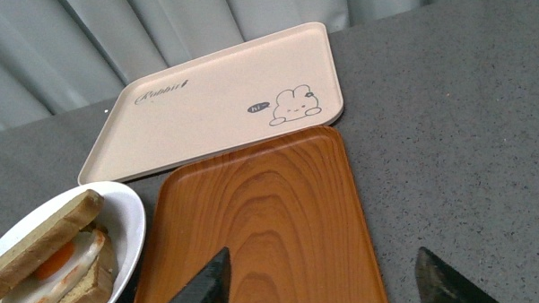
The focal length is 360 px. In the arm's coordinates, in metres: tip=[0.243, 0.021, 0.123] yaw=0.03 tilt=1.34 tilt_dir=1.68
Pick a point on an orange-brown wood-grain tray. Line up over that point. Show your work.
Orange-brown wood-grain tray: at (275, 200)
Where the gripper would land: below the image
Offset right in the image: about -0.079 m
Offset up in the image: about 0.186 m
Image right, in the arm's axes = (cos(yaw), sin(yaw)) = (cos(0.03), sin(0.03)) = (1.000, 0.030)
Image up, in the arm's axes = (-sin(yaw), cos(yaw)) = (-0.030, 1.000)
Move = offset right * image right + offset up * image up = -0.079 * (1.000, 0.030) + 0.186 * (-0.030, 1.000) = (-0.085, 0.184) m
Target = tip + move = (0.243, 0.021) + (-0.085, 0.184) = (0.158, 0.205) m
Length of the move = sqrt((-0.085)^2 + 0.184^2) = 0.203 m
Lined up before the move (within 0.02 m)? 0.203 >= 0.02, so no
